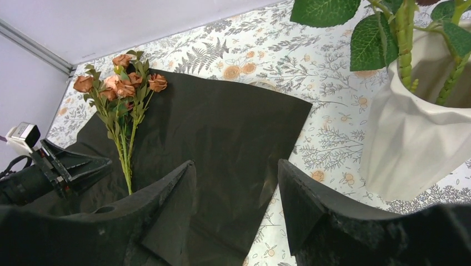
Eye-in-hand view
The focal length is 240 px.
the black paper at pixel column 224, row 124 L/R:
left
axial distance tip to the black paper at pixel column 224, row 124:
23 centimetres
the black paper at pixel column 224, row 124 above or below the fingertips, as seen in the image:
above
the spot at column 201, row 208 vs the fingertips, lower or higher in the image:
lower
